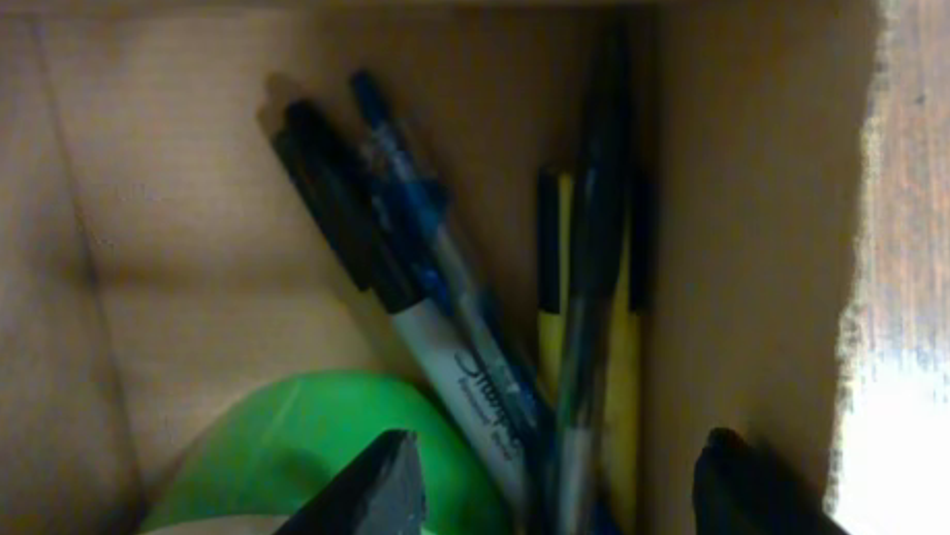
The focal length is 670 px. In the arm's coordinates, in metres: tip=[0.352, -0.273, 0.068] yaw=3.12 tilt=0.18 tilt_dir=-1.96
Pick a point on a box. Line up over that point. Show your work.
Box: pixel (131, 288)
Where the gripper would land: (551, 294)
Error right in the picture: about -0.098 m
Error up in the picture: about 0.000 m
Picture right, in the arm's axes = (cos(yaw), sin(yaw)) = (cos(3.12), sin(3.12)) = (-1.000, 0.022)
Picture up, in the arm's axes = (-sin(yaw), cos(yaw)) = (-0.022, -1.000)
Move = error right * picture right + error up * picture up = -0.098 * (-1.000, 0.022) + 0.000 * (-0.022, -1.000) = (0.098, -0.002) m
Target = tip + move = (0.352, -0.273) + (0.098, -0.002) = (0.450, -0.275) m
Distance to move = sqrt(0.098^2 + (-0.002)^2) = 0.098 m
Lined up to begin with (within 0.02 m)? 0.098 >= 0.02, so no
